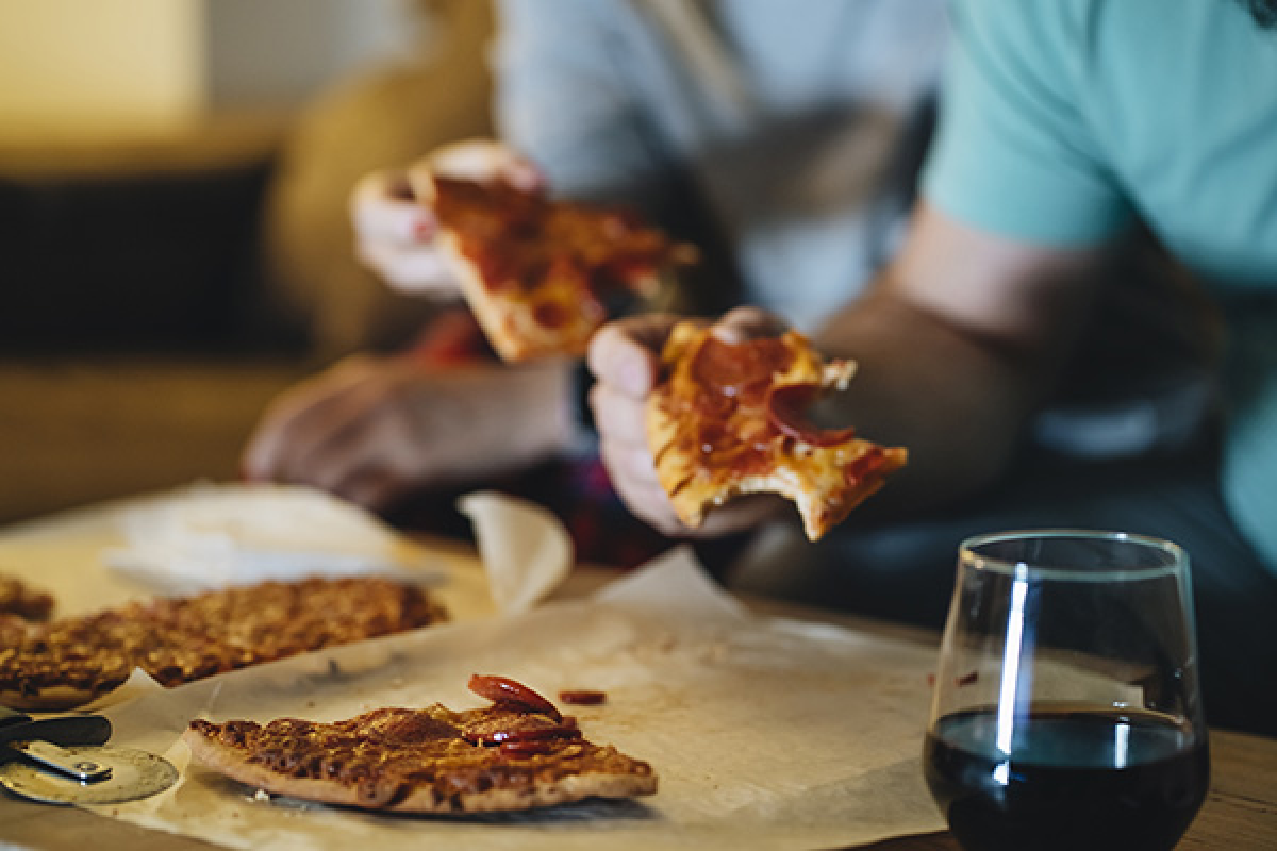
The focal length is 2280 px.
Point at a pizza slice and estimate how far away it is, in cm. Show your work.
Location: (426, 758)
Edges: (192, 754), (652, 771)
Apparent size = √((652 - 192)² + (771 - 754)²) = 460 px
Actual size ≈ 17.3 cm
Depth = focal length · actual size / apparent size = 2280 · 17.3 / 460 = 85.7 cm
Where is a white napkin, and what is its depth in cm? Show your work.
Location: (256, 539)
Edges: (107, 552), (426, 556)
Apparent size = √((426 - 107)² + (556 - 552)²) = 319 px
Actual size ≈ 16.9 cm
Depth = focal length · actual size / apparent size = 2280 · 16.9 / 319 = 120.8 cm
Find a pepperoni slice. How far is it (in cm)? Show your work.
Location: (739, 364)
Edges: (692, 371), (792, 356)
Apparent size = √((792 - 692)² + (371 - 356)²) = 101 px
Actual size ≈ 4.5 cm
Depth = focal length · actual size / apparent size = 2280 · 4.5 / 101 = 101.6 cm
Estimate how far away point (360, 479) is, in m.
1.394
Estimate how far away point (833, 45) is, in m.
1.440
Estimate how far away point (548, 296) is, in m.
1.273
